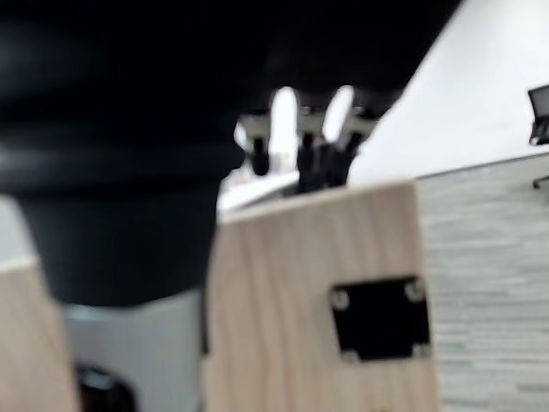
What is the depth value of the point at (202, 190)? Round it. 7 centimetres
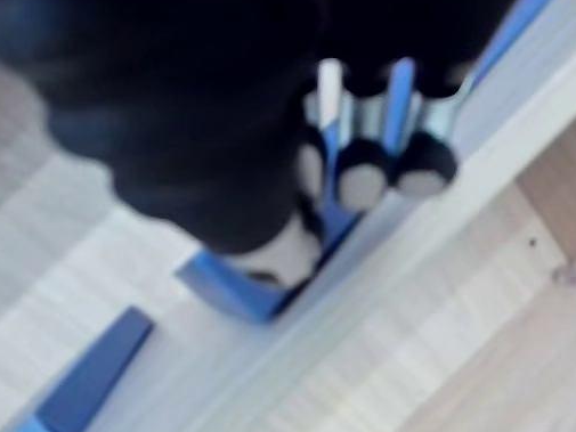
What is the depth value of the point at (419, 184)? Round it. 10 centimetres
